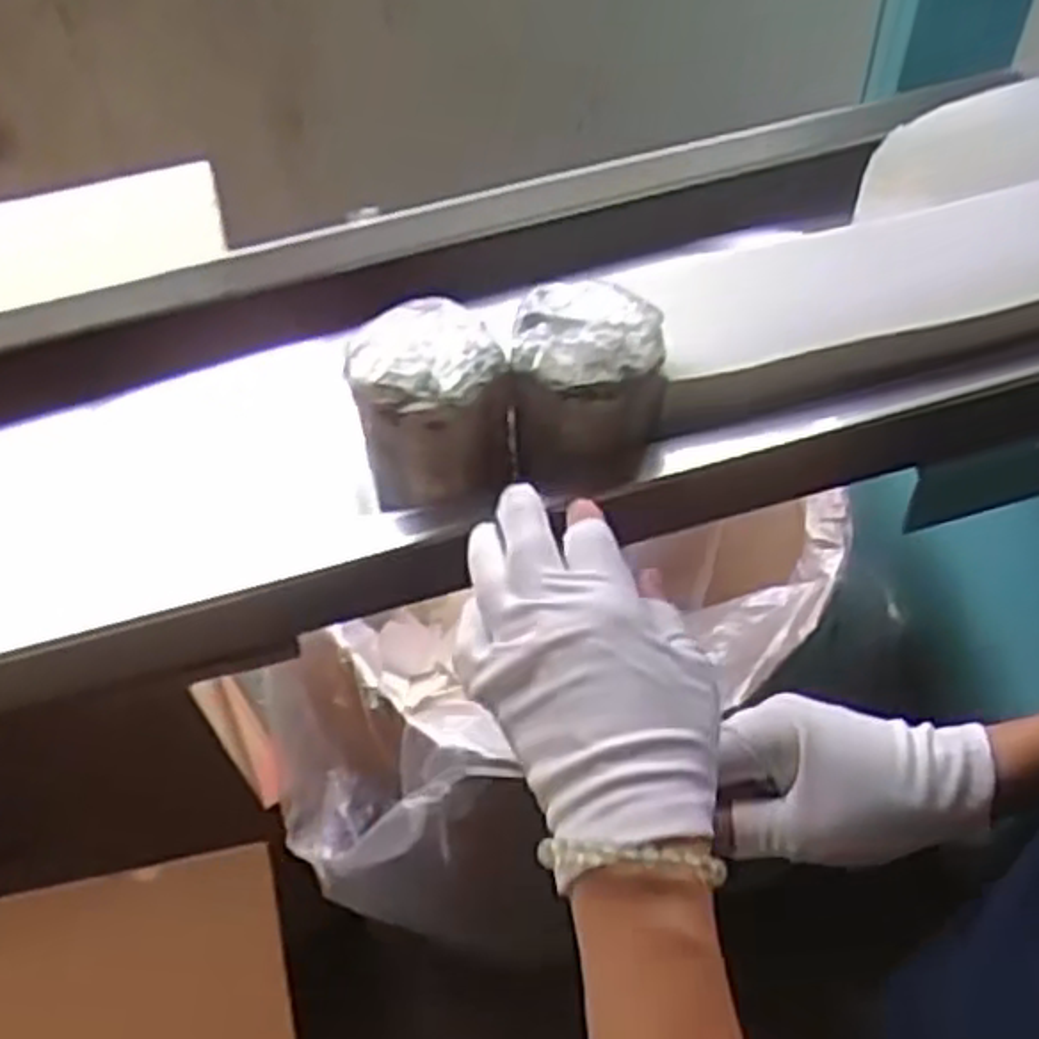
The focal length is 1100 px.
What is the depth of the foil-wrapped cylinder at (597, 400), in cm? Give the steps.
Opposite edges: (587, 280), (587, 494)
Physical span: about 12.4 cm
Span in pixels = 494 - 280 = 214 px
Depth = focal length * physical span / span in pixels = 1100 * 12.4 / 214 = 63.7 cm
